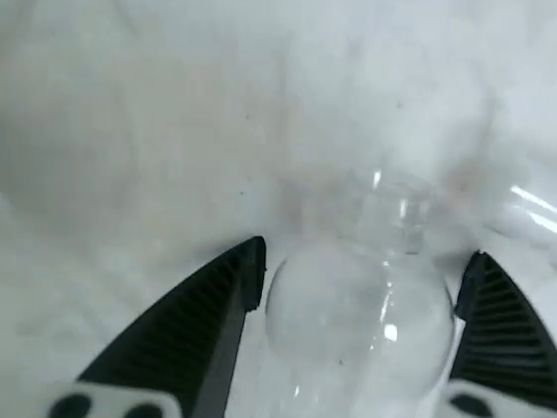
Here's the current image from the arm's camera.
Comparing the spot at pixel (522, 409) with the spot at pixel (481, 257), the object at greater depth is the spot at pixel (481, 257).
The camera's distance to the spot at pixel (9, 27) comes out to 10.3 centimeters.
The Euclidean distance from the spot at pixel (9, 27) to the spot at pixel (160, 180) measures 4.7 centimeters.
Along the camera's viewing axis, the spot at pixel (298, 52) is 10.1 centimeters out.
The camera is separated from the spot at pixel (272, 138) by 11.0 centimeters.
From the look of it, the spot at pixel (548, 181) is 10.9 centimeters from the camera.
